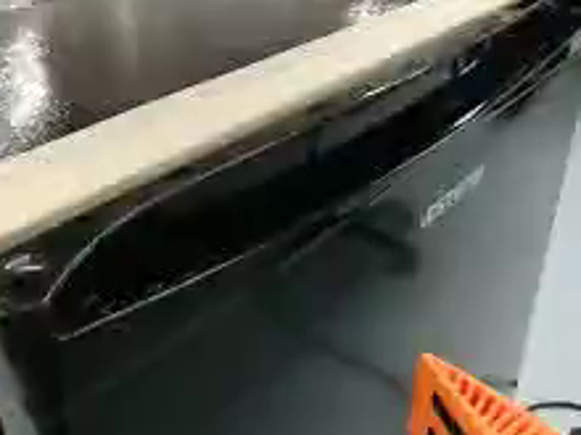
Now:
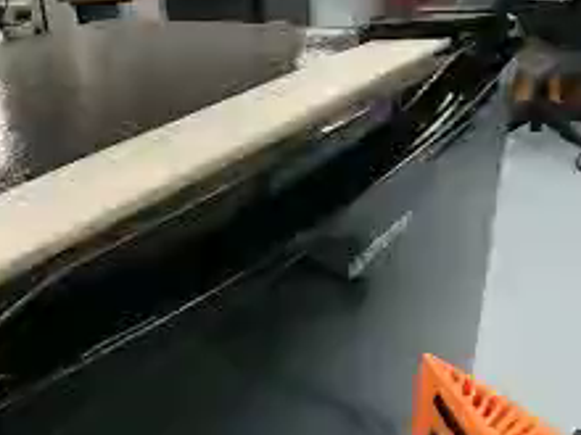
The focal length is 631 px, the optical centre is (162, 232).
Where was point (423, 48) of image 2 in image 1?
[495, 1]
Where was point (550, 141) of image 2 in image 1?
out of view
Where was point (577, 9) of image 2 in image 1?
out of view
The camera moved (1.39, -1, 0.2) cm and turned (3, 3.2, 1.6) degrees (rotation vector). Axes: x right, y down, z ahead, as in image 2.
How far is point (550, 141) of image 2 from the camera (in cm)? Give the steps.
Same point in image 1: out of view, so can't triangulate
Estimated depth ≈ 247.0 cm
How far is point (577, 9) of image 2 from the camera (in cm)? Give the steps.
Same point in image 1: out of view, so can't triangulate
Estimated depth ≈ 209.0 cm
